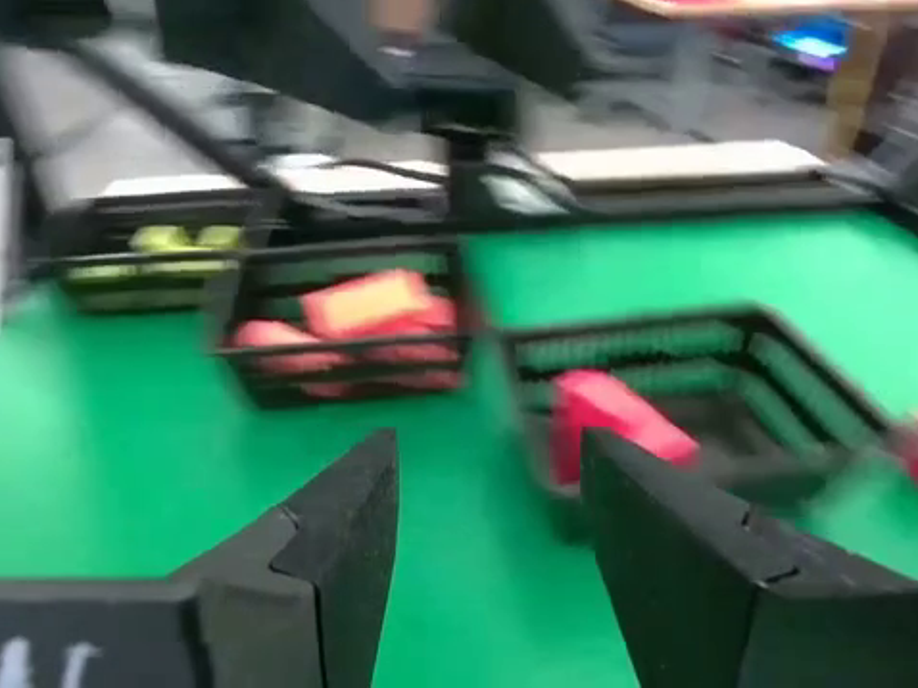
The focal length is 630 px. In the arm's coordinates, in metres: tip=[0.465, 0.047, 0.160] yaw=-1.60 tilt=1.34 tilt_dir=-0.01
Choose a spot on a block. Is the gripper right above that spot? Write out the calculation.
Block: at (377, 302)
Going straight down, the gripper lands: below the picture
Error right in the picture: about -0.048 m
Error up in the picture: about 0.225 m
Picture right, in the arm's axes = (cos(yaw), sin(yaw)) = (cos(-1.60), sin(-1.60)) = (-0.029, -1.000)
Picture up, in the arm's axes = (-sin(yaw), cos(yaw)) = (1.000, -0.029)
Move = error right * picture right + error up * picture up = -0.048 * (-0.029, -1.000) + 0.225 * (1.000, -0.029) = (0.226, 0.041) m
New position = tip + move = (0.465, 0.047) + (0.226, 0.041) = (0.691, 0.088) m
Distance to move = sqrt(0.226^2 + 0.041^2) = 0.230 m
Lined up (within 0.02 m)? 0.230 >= 0.02, so no
